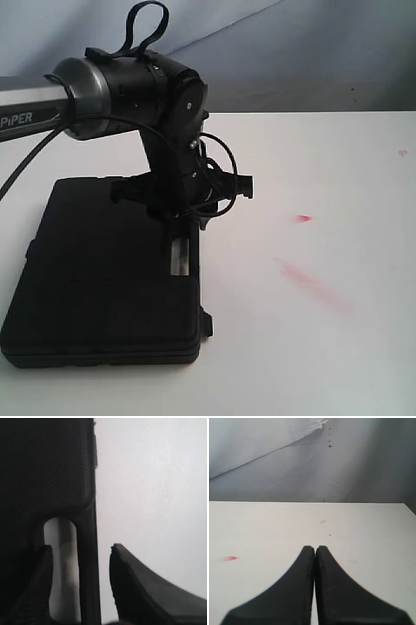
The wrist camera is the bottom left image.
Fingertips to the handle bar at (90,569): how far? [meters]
0.009 m
